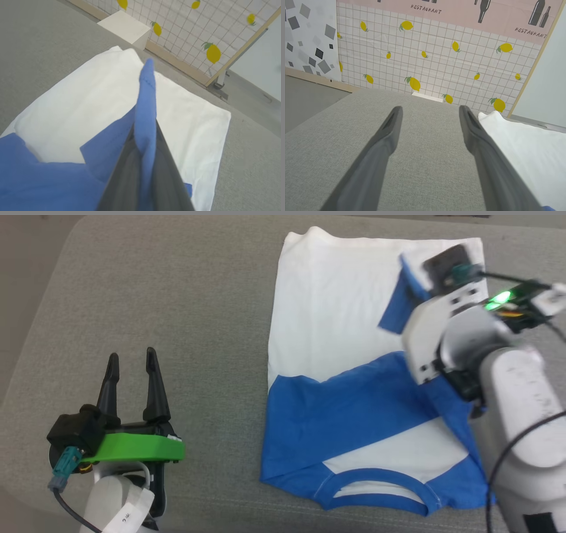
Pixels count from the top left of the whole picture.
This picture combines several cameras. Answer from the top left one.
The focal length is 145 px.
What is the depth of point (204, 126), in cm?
30.5
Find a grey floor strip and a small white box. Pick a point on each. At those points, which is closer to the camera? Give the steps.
Grey floor strip: at (275, 108), depth ≈ 100.0 cm
Small white box: at (125, 26), depth ≈ 79.6 cm
Compare the depths: 79.6 < 100.0
Closer to the camera: small white box
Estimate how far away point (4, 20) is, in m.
0.329
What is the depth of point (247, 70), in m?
0.878
